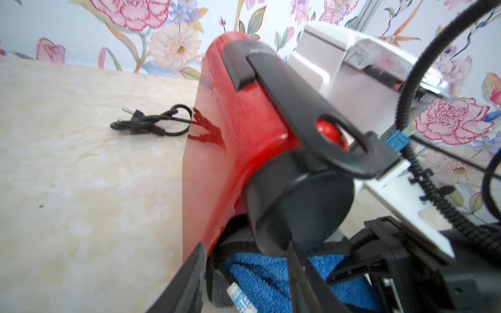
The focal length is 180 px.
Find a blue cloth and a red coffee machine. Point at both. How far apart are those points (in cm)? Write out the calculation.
Blue cloth: at (272, 288), depth ≈ 13.8 cm
Red coffee machine: at (270, 163), depth ≈ 8.8 cm
Difference across the image ≈ 9.5 cm
Depth difference = 13.8 − 8.8 = 5.0 cm
Distance = √(difference across the image² + depth difference²) = √(9.5² + 5.0²) = 10.7 cm
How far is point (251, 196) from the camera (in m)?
0.09
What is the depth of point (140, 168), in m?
0.27
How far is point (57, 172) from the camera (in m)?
0.23
